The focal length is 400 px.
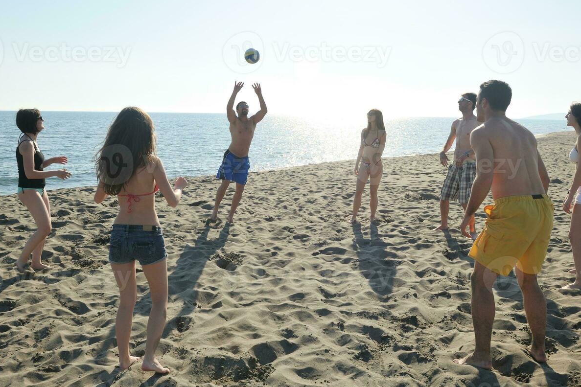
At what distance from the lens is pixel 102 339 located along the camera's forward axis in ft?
10.8

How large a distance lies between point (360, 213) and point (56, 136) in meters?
50.0

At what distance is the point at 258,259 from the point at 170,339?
208 centimetres

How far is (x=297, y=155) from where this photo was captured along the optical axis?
1298 inches

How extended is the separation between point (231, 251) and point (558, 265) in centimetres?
406

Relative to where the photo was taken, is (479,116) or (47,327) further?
(479,116)

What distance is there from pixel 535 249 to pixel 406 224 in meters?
3.93

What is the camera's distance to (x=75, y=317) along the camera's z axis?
3.67 metres

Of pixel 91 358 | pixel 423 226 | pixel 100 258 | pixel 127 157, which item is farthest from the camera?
pixel 423 226

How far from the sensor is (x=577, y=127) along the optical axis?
13.6 ft

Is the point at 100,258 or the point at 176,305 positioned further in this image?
the point at 100,258

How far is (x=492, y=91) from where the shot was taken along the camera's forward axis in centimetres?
300

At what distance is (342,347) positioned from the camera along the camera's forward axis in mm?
3223

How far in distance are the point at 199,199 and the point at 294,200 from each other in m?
2.09

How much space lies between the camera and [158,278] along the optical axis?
275 cm

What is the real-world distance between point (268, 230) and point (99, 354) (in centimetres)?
375

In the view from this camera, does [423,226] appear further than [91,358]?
Yes

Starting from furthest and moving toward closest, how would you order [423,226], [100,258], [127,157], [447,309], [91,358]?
[423,226]
[100,258]
[447,309]
[91,358]
[127,157]

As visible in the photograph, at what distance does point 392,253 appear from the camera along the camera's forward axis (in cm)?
543

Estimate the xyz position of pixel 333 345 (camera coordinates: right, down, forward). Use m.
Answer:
(0.34, 1.22, 3.24)

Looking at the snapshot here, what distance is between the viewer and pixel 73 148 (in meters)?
33.2

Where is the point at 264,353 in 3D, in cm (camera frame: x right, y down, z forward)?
(-21, 126, 316)

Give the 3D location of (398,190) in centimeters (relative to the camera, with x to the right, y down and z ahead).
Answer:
(265, -9, 984)
